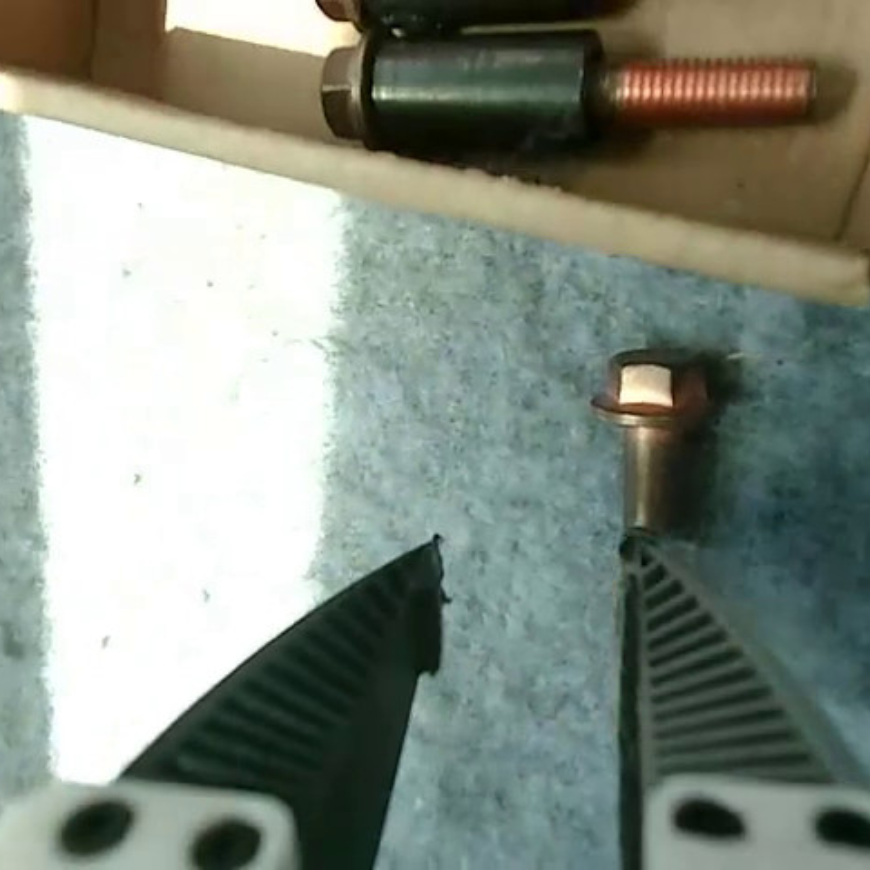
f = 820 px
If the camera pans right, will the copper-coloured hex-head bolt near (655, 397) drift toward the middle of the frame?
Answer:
yes
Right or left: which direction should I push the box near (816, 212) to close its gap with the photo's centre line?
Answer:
left
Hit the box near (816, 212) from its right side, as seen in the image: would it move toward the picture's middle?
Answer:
yes
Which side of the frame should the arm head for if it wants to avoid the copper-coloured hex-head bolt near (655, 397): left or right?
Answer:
left
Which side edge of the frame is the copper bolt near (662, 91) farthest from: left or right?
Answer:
left
